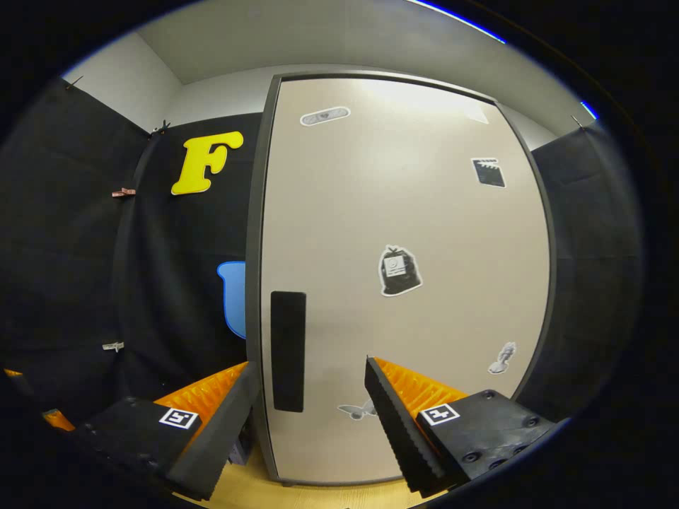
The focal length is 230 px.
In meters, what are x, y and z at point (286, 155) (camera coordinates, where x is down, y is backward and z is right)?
(-0.126, -0.227, -0.055)

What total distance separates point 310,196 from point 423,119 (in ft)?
0.655

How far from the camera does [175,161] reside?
29.45 inches

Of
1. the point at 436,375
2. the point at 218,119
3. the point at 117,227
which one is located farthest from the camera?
the point at 218,119

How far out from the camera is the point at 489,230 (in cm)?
22.3

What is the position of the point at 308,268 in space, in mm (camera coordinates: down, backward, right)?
(16, -215, -29)

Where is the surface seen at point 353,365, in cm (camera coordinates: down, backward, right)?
(12.9, -20.7, 1.9)

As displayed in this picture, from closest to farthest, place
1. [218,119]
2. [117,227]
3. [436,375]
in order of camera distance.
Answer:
[436,375] < [117,227] < [218,119]

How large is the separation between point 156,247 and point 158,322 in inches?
13.61

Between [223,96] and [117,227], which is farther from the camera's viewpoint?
[223,96]

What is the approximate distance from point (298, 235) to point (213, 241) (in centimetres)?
67.6

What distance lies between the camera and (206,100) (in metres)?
0.802

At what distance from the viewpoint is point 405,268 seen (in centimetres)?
21.8

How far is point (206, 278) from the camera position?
28.41 inches

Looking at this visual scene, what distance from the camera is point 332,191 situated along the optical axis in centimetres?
22.4

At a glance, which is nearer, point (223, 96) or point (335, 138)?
point (335, 138)

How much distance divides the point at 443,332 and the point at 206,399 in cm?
22.4

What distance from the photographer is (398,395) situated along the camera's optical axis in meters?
0.087

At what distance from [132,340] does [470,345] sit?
107.9 centimetres

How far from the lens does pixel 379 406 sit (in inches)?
3.78

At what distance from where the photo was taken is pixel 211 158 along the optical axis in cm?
77.2

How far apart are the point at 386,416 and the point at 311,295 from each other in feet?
0.484

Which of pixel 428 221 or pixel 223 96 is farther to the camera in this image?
pixel 223 96
